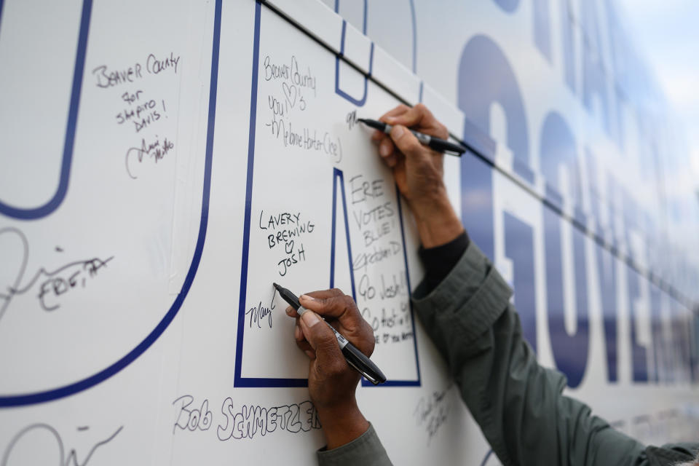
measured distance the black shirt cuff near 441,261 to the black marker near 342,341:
22.8 cm.
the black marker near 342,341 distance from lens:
66.0 cm.
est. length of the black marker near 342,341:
12.7 cm.
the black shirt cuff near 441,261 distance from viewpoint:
85.1 cm.
